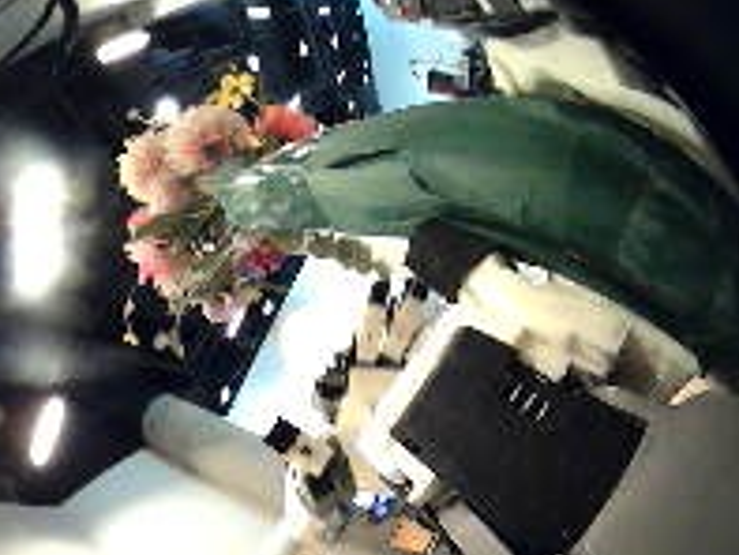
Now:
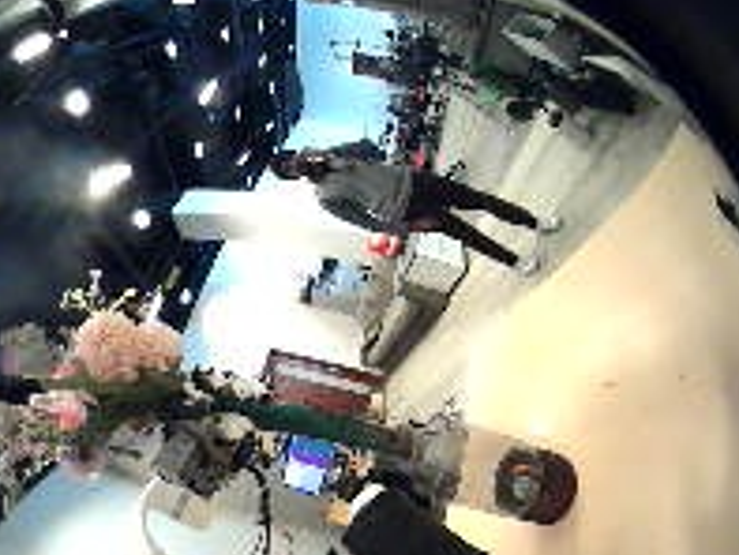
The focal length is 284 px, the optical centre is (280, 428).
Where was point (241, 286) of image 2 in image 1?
[319, 305]
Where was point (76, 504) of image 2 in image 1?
[146, 494]
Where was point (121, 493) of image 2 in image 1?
[191, 489]
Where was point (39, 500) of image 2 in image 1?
[109, 485]
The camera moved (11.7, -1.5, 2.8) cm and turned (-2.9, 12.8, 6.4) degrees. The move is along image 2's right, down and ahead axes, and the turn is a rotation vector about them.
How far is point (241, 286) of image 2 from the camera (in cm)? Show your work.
Same point in image 1: (319, 305)
Lens distortion: too large to triangulate
Depth ≈ 433.3 cm
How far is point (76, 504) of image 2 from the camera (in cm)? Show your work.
Same point in image 1: (146, 494)
Lens distortion: too large to triangulate
Depth ≈ 227.0 cm
